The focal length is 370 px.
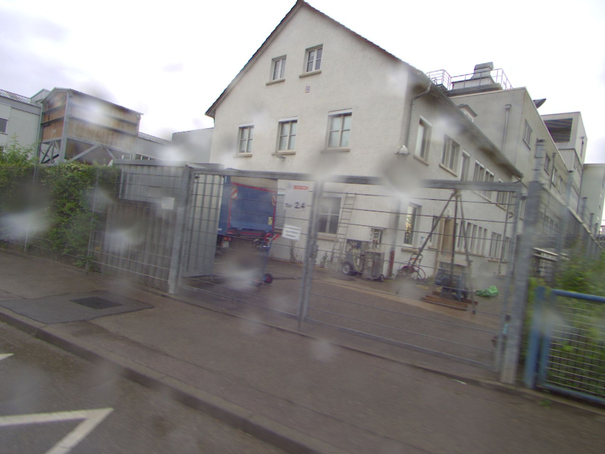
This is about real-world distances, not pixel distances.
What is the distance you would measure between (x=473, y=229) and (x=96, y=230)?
18276mm

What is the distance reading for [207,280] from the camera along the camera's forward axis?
7514mm

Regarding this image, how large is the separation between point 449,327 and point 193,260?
473 cm

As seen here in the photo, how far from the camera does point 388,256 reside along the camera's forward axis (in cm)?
1298

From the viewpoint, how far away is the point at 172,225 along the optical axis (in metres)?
6.74

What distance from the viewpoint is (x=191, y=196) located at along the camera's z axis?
256 inches

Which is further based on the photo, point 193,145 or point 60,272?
point 193,145

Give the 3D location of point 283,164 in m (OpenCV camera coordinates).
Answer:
(-0.86, -2.62, 16.44)

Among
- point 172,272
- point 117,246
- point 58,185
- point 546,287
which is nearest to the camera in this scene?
point 546,287

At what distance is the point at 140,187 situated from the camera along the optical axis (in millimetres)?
7498

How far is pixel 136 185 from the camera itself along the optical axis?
7620 millimetres

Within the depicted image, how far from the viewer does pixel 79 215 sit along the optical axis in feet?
25.3

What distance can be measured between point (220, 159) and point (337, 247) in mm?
8846

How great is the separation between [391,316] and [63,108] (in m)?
12.5

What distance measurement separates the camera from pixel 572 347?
3.81 meters

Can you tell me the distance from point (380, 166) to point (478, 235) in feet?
35.0

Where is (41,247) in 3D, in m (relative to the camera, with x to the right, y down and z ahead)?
(-6.11, 0.47, 8.65)

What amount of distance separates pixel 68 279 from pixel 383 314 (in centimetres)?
607

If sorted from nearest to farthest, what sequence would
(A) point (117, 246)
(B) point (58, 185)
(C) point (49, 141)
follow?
(A) point (117, 246) < (B) point (58, 185) < (C) point (49, 141)

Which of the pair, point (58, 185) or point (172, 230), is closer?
point (172, 230)

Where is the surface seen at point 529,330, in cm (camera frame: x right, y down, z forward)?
(267, 117, 438)

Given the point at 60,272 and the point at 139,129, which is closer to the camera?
the point at 60,272

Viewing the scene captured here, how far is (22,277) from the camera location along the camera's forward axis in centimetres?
673
